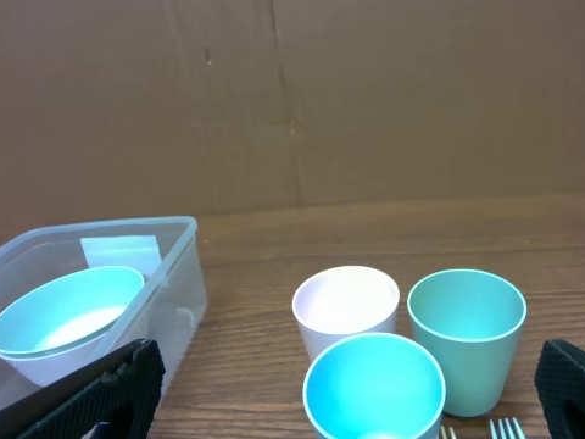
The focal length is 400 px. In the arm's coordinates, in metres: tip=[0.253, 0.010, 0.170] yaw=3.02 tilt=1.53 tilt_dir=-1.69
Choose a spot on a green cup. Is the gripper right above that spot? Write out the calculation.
Green cup: at (464, 304)
Where the gripper would land: below the picture
Error right in the picture ≈ 0.080 m
Error up in the picture ≈ 0.175 m
Picture right, in the arm's axes = (cos(yaw), sin(yaw)) = (cos(3.02), sin(3.02)) = (-0.993, 0.121)
Picture up, in the arm's axes = (-sin(yaw), cos(yaw)) = (-0.121, -0.993)
Move = error right × picture right + error up × picture up = 0.080 × (-0.993, 0.121) + 0.175 × (-0.121, -0.993) = (-0.101, -0.164) m
Goal = tip + move = (0.253, 0.010) + (-0.101, -0.164) = (0.152, -0.154) m
Distance to move = √((-0.101)² + (-0.164)²) = 0.193 m
Lined up (within 0.02 m)? 0.193 ≥ 0.02, so no
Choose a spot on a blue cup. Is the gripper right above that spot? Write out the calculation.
Blue cup: at (373, 379)
Where the gripper would land: below the picture
Error right in the picture ≈ 0.006 m
Error up in the picture ≈ 0.110 m
Picture right, in the arm's axes = (cos(yaw), sin(yaw)) = (cos(3.02), sin(3.02)) = (-0.993, 0.121)
Picture up, in the arm's axes = (-sin(yaw), cos(yaw)) = (-0.121, -0.993)
Move = error right × picture right + error up × picture up = 0.006 × (-0.993, 0.121) + 0.110 × (-0.121, -0.993) = (-0.019, -0.109) m
Goal = tip + move = (0.253, 0.010) + (-0.019, -0.109) = (0.234, -0.099) m
Distance to move = √((-0.019)² + (-0.109)²) = 0.111 m
Lined up (within 0.02 m)? 0.111 ≥ 0.02, so no
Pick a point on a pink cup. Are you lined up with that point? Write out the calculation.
Pink cup: at (345, 299)
Where the gripper would land: below the picture
Error right in the picture ≈ -0.012 m
Error up in the picture ≈ 0.186 m
Picture right, in the arm's axes = (cos(yaw), sin(yaw)) = (cos(3.02), sin(3.02)) = (-0.993, 0.121)
Picture up, in the arm's axes = (-sin(yaw), cos(yaw)) = (-0.121, -0.993)
Move = error right × picture right + error up × picture up = -0.012 × (-0.993, 0.121) + 0.186 × (-0.121, -0.993) = (-0.011, -0.186) m
Goal = tip + move = (0.253, 0.010) + (-0.011, -0.186) = (0.242, -0.176) m
Distance to move = √((-0.011)² + (-0.186)²) = 0.186 m
Lined up (within 0.02 m)? 0.186 ≥ 0.02, so no
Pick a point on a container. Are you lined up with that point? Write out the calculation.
Container: at (148, 244)
Where the gripper would land: below the picture
Error right in the picture ≈ -0.214 m
Error up in the picture ≈ 0.277 m
Picture right, in the arm's axes = (cos(yaw), sin(yaw)) = (cos(3.02), sin(3.02)) = (-0.993, 0.121)
Picture up, in the arm's axes = (-sin(yaw), cos(yaw)) = (-0.121, -0.993)
Move = error right × picture right + error up × picture up = -0.214 × (-0.993, 0.121) + 0.277 × (-0.121, -0.993) = (0.179, -0.301) m
Goal = tip + move = (0.253, 0.010) + (0.179, -0.301) = (0.432, -0.291) m
Distance to move = √(0.179² + (-0.301)²) = 0.350 m
Lined up (within 0.02 m)? 0.350 ≥ 0.02, so no
